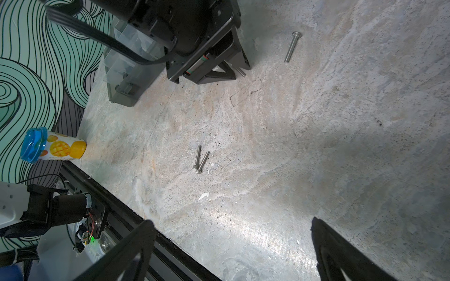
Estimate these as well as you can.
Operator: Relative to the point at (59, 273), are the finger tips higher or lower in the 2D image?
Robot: In the 2D image, the finger tips appear higher than the point at (59, 273).
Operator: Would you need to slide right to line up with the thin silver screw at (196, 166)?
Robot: No
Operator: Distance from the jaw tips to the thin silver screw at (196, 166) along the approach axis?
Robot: Still 14.8 centimeters.
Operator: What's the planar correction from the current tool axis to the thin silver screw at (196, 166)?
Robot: Shift 5.4 centimeters left and 6.3 centimeters down.
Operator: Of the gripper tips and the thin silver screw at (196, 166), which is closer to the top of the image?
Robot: The thin silver screw at (196, 166) is closer to the top edge than the gripper tips.
